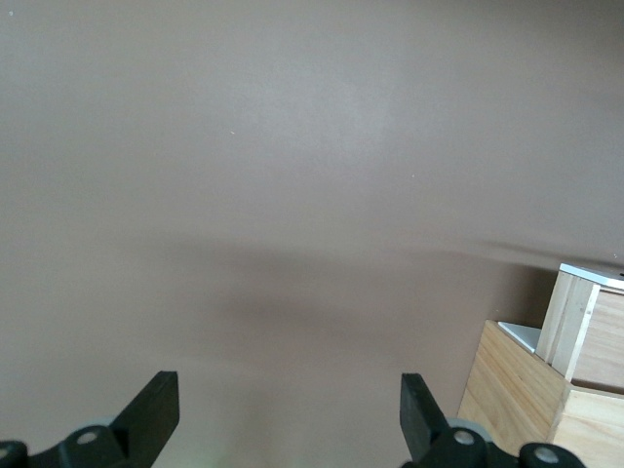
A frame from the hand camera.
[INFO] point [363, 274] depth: 598 mm
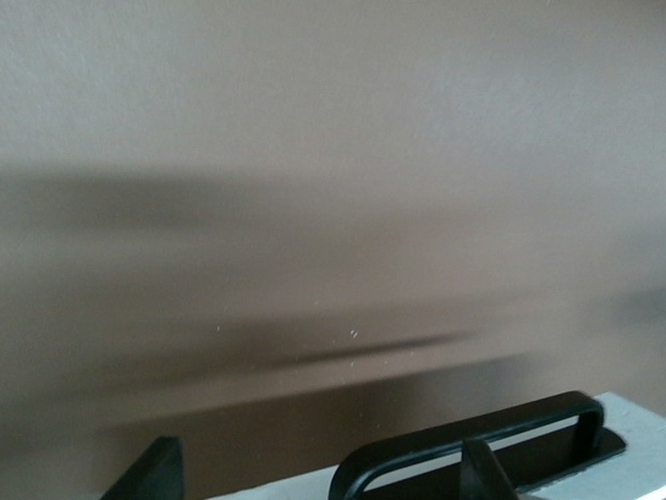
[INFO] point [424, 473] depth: 200 mm
